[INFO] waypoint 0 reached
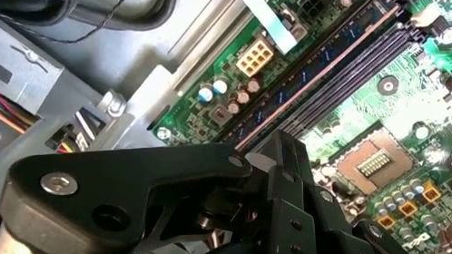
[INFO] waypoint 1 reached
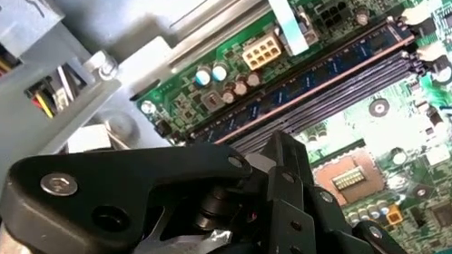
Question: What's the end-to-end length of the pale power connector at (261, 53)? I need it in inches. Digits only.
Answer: 0.8

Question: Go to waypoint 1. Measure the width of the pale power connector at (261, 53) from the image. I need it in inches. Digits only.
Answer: 0.5

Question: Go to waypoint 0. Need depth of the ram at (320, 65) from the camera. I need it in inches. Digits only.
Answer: 6.6

